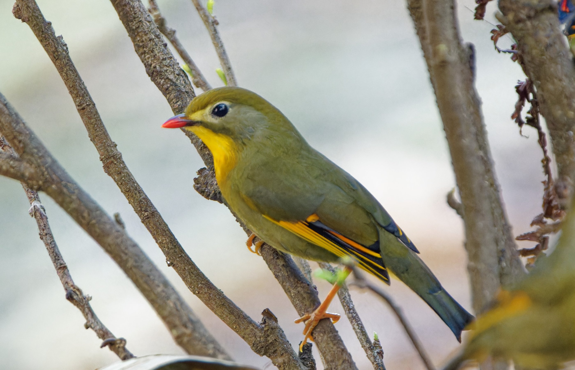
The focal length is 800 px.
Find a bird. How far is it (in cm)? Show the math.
Position in the image: (304, 199)
Edges: (191, 102), (460, 332)
Size in pixels = √((460 − 191)² + (332 − 102)²) = 354 px
True size ≈ 12.8 cm
Distance = focal length × true size ÷ size in pixels = 800 × 12.8 ÷ 354 = 28.9 cm
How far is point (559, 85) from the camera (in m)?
0.212
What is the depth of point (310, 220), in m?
0.285
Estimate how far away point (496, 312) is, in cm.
16.0
